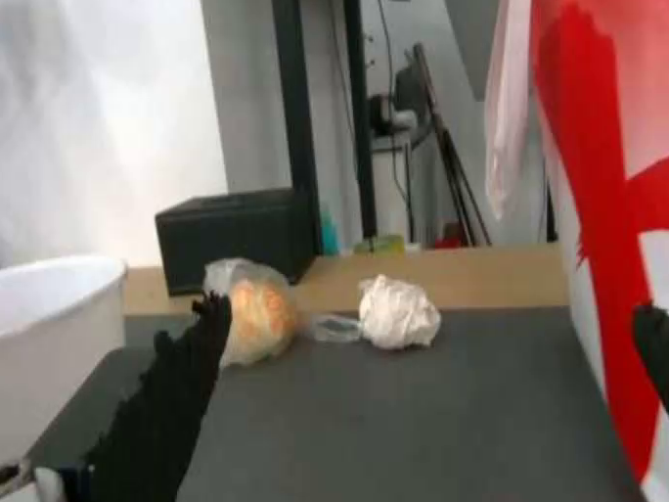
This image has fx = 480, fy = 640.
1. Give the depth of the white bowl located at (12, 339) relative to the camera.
about 33.1 cm
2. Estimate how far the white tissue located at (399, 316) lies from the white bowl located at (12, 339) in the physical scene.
about 31.1 cm
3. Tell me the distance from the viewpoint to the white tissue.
about 47.3 cm
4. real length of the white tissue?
about 8.0 cm
